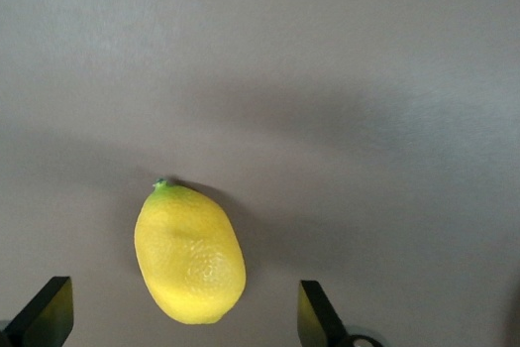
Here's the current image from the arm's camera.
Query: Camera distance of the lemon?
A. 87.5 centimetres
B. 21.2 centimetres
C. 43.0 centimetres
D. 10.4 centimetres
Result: B.
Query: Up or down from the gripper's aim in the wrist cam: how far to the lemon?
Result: up: 0.2 centimetres
